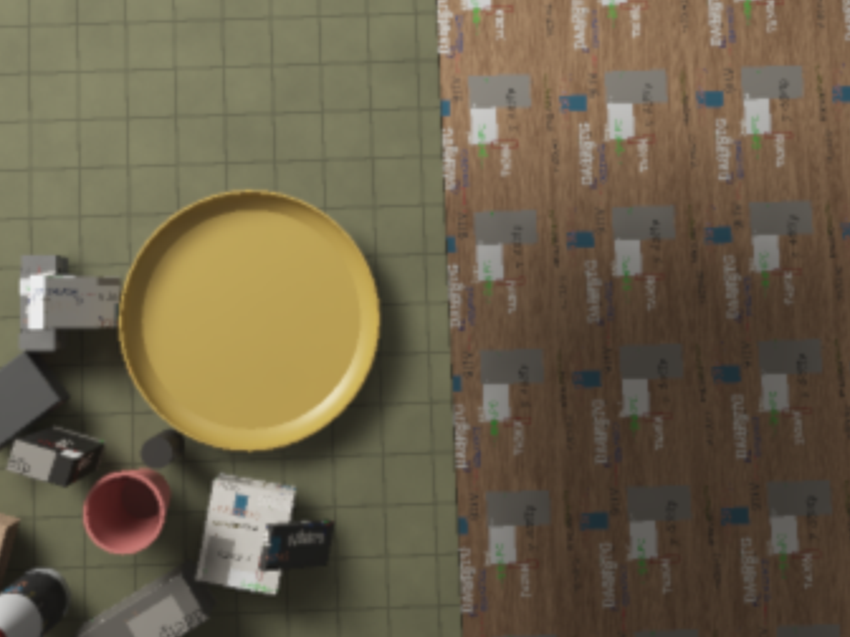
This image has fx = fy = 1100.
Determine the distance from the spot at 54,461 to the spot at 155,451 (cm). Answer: 9.2
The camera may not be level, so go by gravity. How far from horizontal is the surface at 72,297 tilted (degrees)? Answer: 48
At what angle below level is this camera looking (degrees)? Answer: 87
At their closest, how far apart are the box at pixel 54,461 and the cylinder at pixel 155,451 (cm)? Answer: 4.7
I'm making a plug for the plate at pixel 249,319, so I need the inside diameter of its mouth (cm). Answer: 24.4
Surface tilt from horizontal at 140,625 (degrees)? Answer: 0
